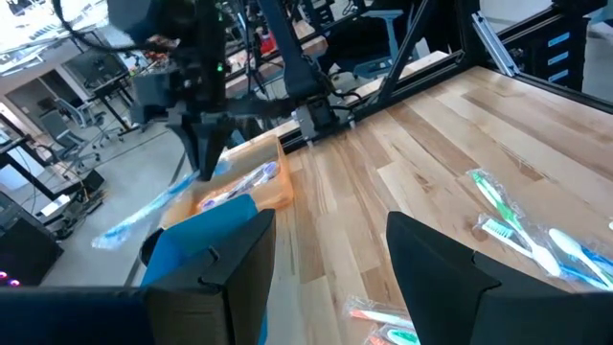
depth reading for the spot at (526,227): 35 cm
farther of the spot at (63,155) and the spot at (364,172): the spot at (63,155)
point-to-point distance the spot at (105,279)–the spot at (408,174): 261 cm
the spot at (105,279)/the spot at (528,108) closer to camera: the spot at (528,108)
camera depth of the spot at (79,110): 488 cm
